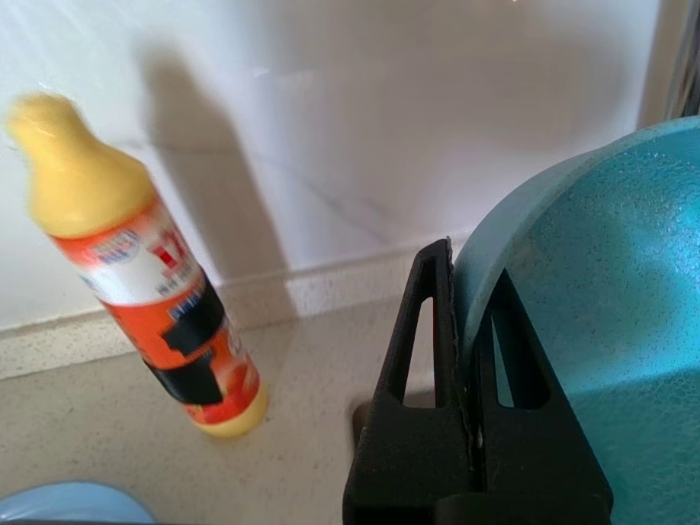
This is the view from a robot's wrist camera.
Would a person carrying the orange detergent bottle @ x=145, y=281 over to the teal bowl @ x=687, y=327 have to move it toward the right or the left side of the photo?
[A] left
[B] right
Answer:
[B] right
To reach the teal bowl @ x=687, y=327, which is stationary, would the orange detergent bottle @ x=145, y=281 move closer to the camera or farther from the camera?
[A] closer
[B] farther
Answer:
[A] closer
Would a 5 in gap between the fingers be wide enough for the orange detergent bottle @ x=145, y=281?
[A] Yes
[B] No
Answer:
[A] Yes
